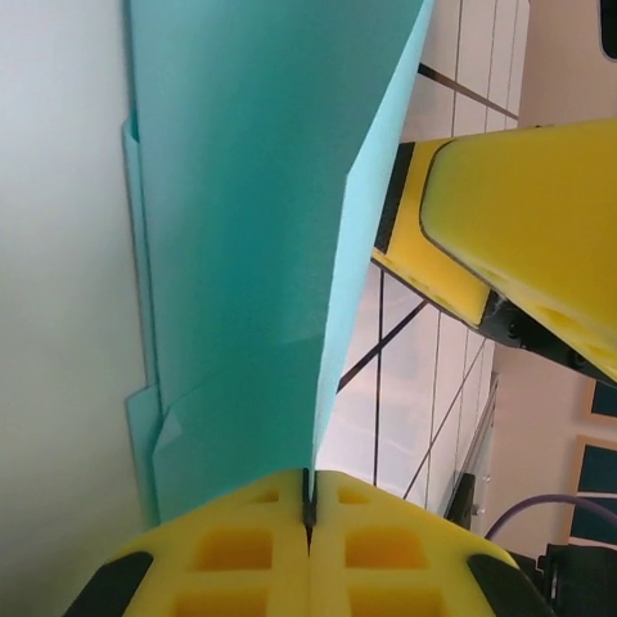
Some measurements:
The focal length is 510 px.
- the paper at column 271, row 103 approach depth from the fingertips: 0.01 m.
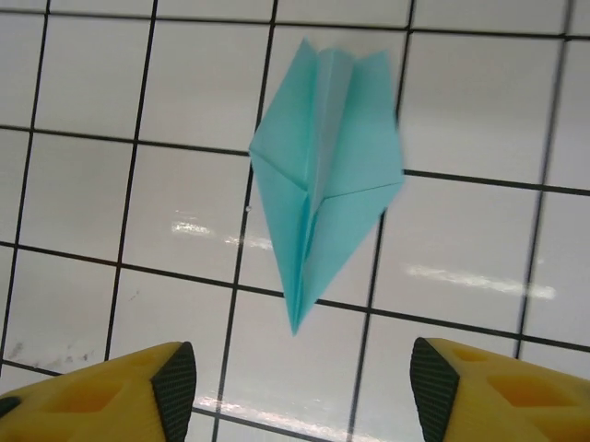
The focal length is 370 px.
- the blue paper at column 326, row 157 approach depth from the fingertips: 0.17 m.
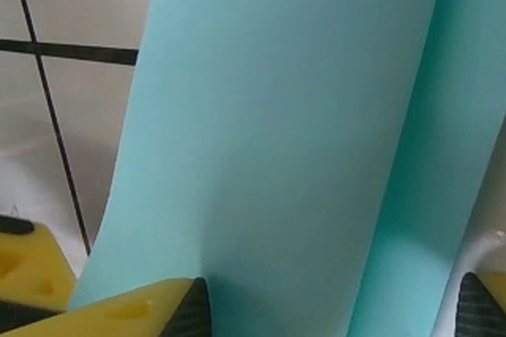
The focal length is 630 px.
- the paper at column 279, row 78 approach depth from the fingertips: 0.02 m.
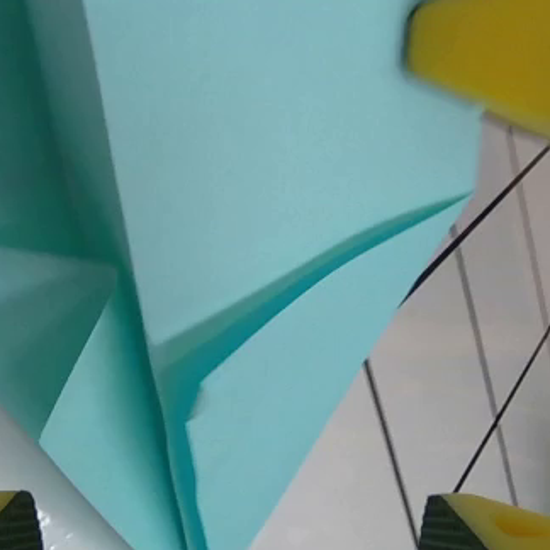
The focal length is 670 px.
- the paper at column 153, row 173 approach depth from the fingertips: 0.05 m.
